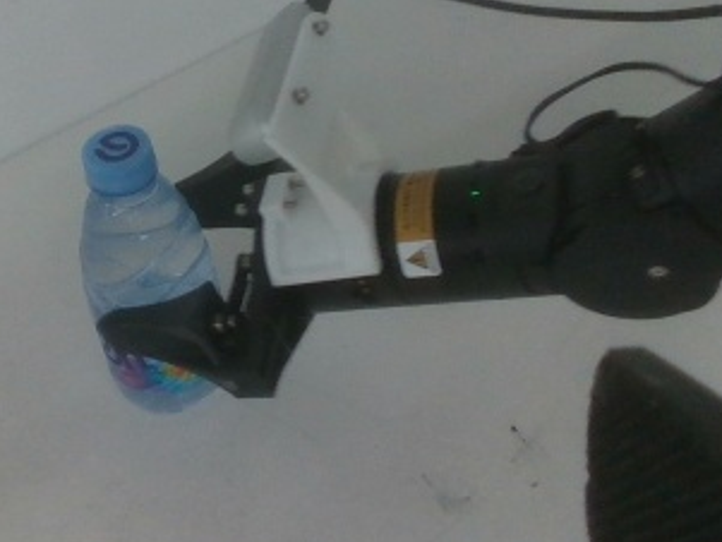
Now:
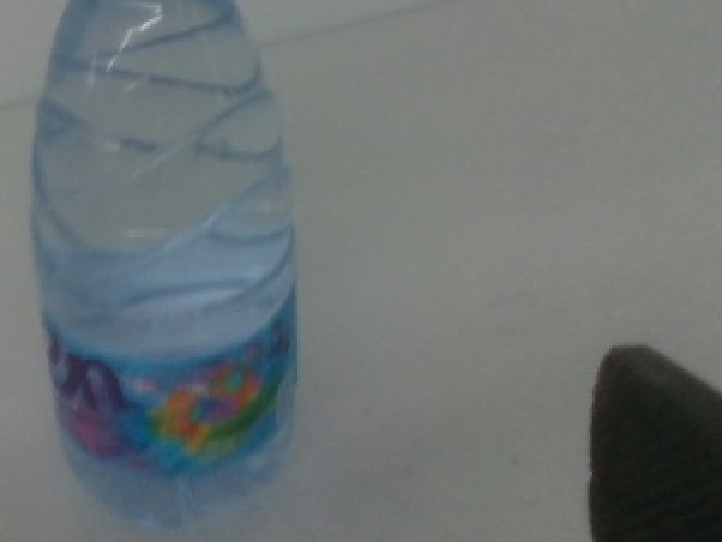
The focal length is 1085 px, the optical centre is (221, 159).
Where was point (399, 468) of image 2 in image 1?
[291, 362]
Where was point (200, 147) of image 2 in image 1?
[163, 255]
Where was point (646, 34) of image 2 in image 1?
[428, 26]
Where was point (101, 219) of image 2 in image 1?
[123, 294]
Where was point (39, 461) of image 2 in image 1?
[105, 393]
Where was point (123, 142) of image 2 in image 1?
[127, 263]
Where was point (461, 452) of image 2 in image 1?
[321, 347]
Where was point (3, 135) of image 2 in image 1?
[24, 180]
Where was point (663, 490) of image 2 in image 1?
on the gripper
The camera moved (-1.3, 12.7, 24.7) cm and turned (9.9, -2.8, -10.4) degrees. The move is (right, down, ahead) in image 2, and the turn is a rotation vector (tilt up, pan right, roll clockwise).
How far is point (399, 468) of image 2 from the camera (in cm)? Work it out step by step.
Same point in image 1: (291, 362)
Lens distortion: small
Without the rotation = (291, 362) rotated by (-9.9, 2.8, 10.4) degrees = (292, 580)
Disparity in y = 580 − 468 = 112 px
Pixels from centre = 580 − 159 = 421 px
Depth = (focal length × move down − pixels from centre × move ahead) ÷ disparity = (1085 × 12.7 − 421 × 24.7) ÷ 112 = (13779.5 − 10398.7) ÷ 112 = 3380.8 ÷ 112 = 30.2 cm
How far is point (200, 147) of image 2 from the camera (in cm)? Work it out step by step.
Same point in image 1: (163, 255)
Lens distortion: small
Without the rotation = (163, 255) rotated by (-9.9, 2.8, 10.4) degrees = (181, 440)
Disparity in y = 440 − 147 = 293 px
Pixels from centre = 440 − 159 = 281 px
Depth = (focal length × move down − pixels from centre × move ahead) ÷ disparity = (1085 × 12.7 − 281 × 24.7) ÷ 293 = (13779.5 − 6940.7) ÷ 293 = 6838.8 ÷ 293 = 23.3 cm
